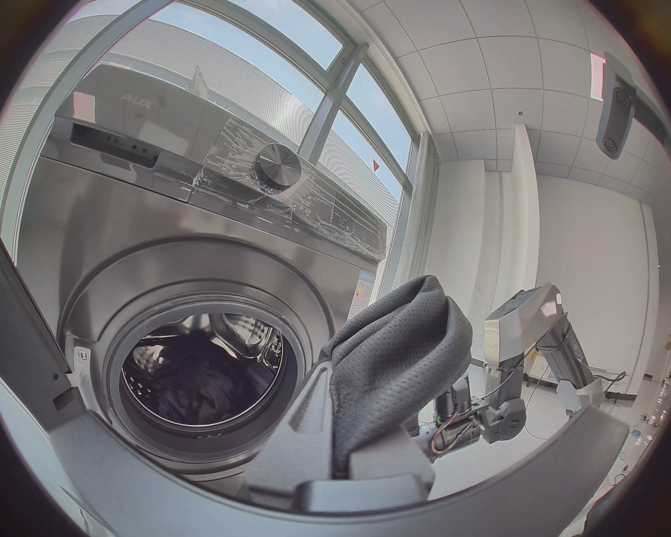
[request] Which of point column 445, row 170 and point column 253, row 207 is at the front, depth-wise? Answer in a sentence.
[reply] Weighing point column 445, row 170 against point column 253, row 207 for camera distance, the nearer is point column 253, row 207.
[request] Which of point column 201, row 189 and point column 420, row 208 is at the front, depth-wise? Answer in a sentence.
[reply] Weighing point column 201, row 189 against point column 420, row 208 for camera distance, the nearer is point column 201, row 189.
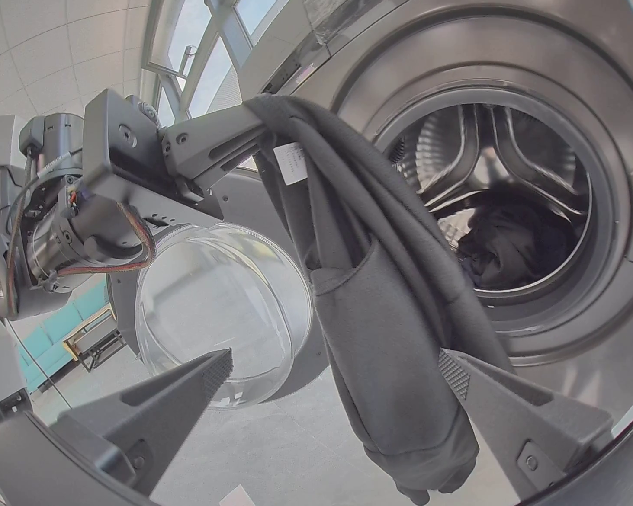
[request] Which of the hanging garment at column 385, row 313 and point column 362, row 128 is at the front, depth-wise? Answer in a sentence.
[reply] Weighing the hanging garment at column 385, row 313 against point column 362, row 128 for camera distance, the nearer is the hanging garment at column 385, row 313.
[request] Which of point column 529, row 239 and point column 350, row 210 is at the front, depth-wise? Answer in a sentence.
[reply] Weighing point column 529, row 239 against point column 350, row 210 for camera distance, the nearer is point column 350, row 210.
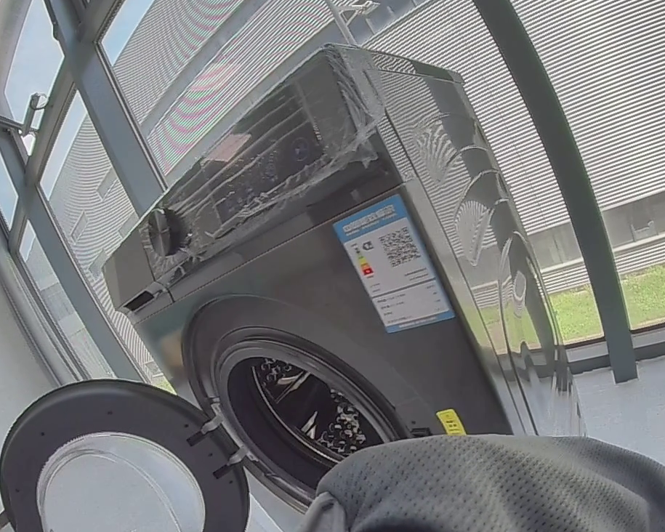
[request] Which of point column 228, row 113 and point column 98, row 186 is at the front, depth-wise? Answer in a sentence.
[reply] Weighing point column 228, row 113 against point column 98, row 186 for camera distance, the nearer is point column 228, row 113.
[request] Which of point column 109, row 332 and point column 660, row 387 is at the front, depth-wise? Answer in a sentence.
[reply] Weighing point column 109, row 332 against point column 660, row 387 for camera distance, the nearer is point column 660, row 387.
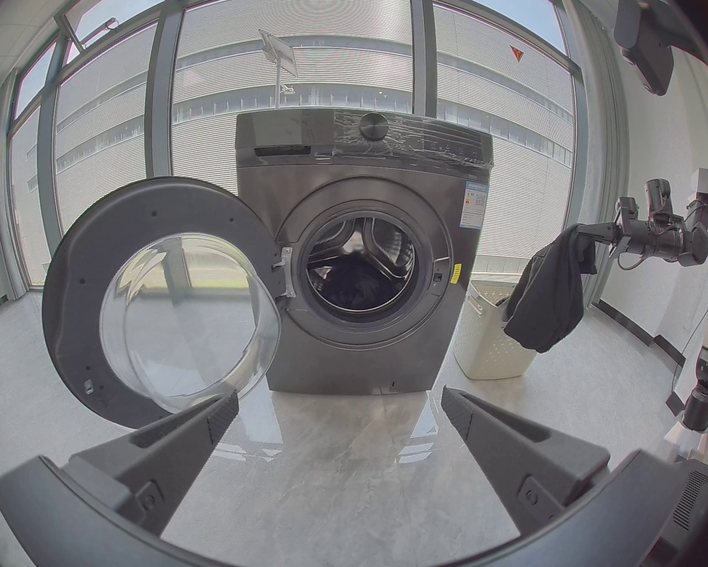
[request] Which of the open door at column 160, row 299 and point column 439, row 259 is at the front, depth-wise? Answer in a sentence.
[reply] Weighing the open door at column 160, row 299 against point column 439, row 259 for camera distance, the nearer is the open door at column 160, row 299.
[request] Which of point column 152, row 243 and point column 465, row 164 is at the front, depth-wise? Answer in a sentence.
[reply] Weighing point column 152, row 243 against point column 465, row 164 for camera distance, the nearer is point column 152, row 243.
